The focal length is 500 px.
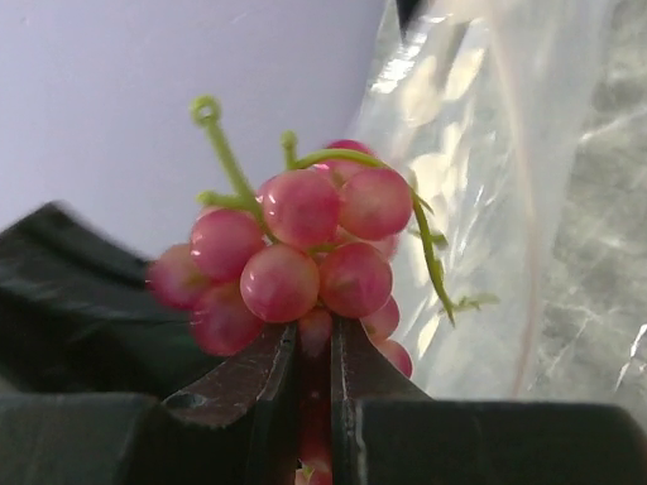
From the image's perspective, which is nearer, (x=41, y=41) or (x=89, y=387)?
(x=89, y=387)

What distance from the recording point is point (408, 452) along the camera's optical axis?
32mm

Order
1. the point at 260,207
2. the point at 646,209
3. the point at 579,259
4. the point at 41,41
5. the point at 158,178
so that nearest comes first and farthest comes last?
the point at 260,207, the point at 646,209, the point at 579,259, the point at 41,41, the point at 158,178

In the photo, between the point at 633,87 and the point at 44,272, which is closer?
the point at 44,272

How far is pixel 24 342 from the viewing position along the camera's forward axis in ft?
0.48

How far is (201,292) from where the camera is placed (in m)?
0.13

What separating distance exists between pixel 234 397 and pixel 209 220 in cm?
5.6

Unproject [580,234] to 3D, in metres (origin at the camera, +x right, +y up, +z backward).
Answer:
(0.148, 0.005, -0.281)

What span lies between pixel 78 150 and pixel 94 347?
57.3cm

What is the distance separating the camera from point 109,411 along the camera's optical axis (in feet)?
0.11

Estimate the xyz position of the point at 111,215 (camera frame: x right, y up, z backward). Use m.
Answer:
(-0.293, 0.038, -0.695)

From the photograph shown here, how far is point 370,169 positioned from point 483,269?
27.1 cm

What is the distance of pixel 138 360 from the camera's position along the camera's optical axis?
16.5 centimetres

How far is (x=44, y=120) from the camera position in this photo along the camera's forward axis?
632 millimetres

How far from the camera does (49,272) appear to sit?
15.2cm

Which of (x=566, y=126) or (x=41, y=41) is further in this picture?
(x=41, y=41)

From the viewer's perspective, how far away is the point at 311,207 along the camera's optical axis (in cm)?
11.6

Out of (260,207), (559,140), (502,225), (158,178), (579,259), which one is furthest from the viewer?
(158,178)

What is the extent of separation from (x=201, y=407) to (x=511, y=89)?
1.120 ft

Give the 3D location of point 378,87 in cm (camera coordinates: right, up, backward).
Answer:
(6.8, 19.2, -61.7)

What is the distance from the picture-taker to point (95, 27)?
60.5cm

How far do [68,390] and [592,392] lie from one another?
251 millimetres

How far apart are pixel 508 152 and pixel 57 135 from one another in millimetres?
559
